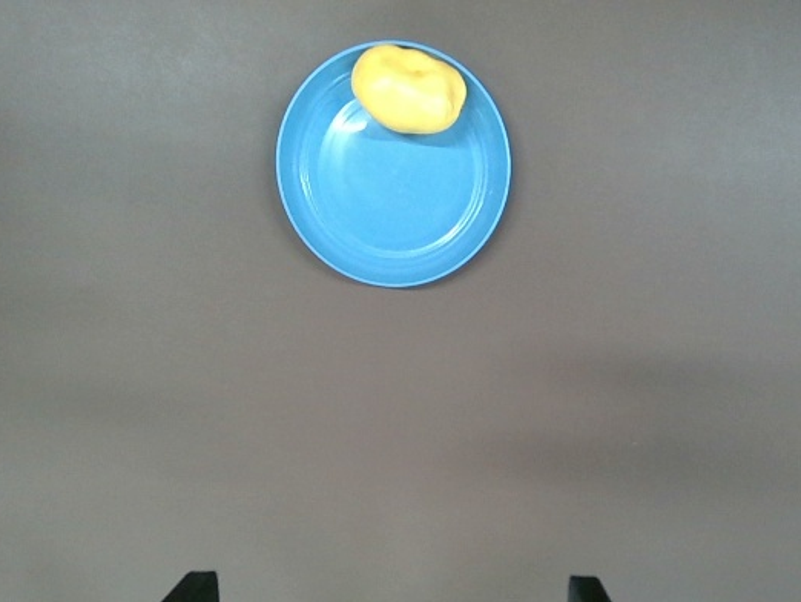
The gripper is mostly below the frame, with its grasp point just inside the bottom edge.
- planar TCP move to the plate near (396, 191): Left: 2.2 cm / up: 17.6 cm
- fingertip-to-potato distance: 40.4 cm
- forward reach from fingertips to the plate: 38.6 cm
